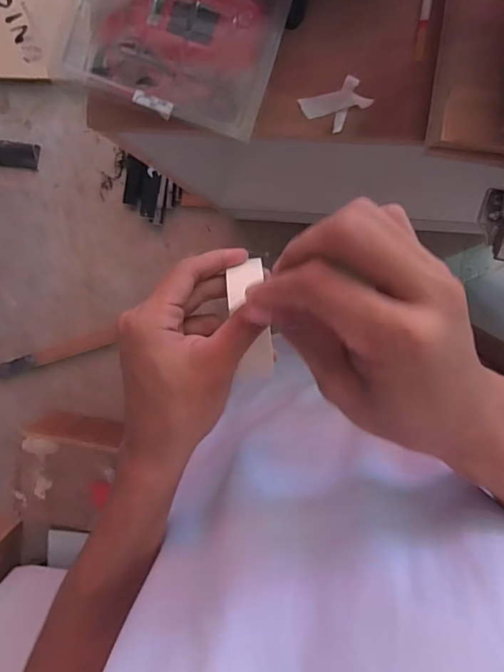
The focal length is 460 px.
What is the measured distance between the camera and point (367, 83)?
0.381m

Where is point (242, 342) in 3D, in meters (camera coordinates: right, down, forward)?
(-0.006, 0.002, 0.284)

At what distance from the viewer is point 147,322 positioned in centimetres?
27.5

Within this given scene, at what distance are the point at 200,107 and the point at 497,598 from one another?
361 mm

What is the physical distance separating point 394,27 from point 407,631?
432 mm

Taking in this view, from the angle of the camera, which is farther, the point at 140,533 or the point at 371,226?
the point at 140,533

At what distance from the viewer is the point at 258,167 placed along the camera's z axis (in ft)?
3.424

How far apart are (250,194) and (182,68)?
729mm

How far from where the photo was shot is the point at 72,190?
1406 millimetres

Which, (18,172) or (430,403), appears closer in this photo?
(430,403)

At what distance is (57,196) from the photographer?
4.639 ft

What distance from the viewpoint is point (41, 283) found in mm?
1491

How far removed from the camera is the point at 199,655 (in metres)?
0.224

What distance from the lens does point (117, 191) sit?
4.551 feet

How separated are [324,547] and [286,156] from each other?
0.944 metres

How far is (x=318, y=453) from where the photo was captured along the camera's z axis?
14.02 inches

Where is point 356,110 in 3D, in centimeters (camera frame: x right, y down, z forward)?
(9.4, -20.2, 38.6)

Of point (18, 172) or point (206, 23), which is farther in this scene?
point (18, 172)

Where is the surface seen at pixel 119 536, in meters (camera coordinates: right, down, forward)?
(-0.083, 0.124, 0.308)

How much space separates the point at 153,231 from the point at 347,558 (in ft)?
4.194

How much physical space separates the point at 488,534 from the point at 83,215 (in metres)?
1.436

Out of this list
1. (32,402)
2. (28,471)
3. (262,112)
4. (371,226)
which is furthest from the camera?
(32,402)

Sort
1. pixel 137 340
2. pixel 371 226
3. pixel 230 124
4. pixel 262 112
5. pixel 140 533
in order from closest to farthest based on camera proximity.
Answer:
1. pixel 371 226
2. pixel 137 340
3. pixel 140 533
4. pixel 230 124
5. pixel 262 112
